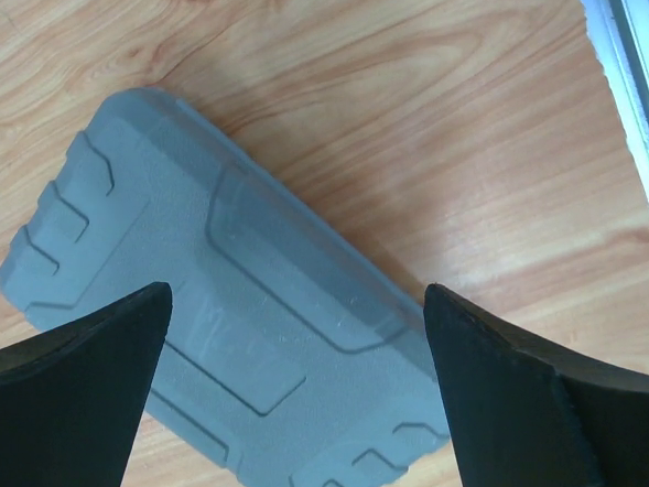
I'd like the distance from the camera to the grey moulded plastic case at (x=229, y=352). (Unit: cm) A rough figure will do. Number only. 18
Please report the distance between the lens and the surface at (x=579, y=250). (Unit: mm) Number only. 201
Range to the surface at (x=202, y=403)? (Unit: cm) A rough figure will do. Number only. 19
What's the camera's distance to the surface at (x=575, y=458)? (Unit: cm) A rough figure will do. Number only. 7
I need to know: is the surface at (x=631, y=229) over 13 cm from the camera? yes
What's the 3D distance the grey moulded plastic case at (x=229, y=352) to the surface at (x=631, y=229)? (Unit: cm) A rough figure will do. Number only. 19
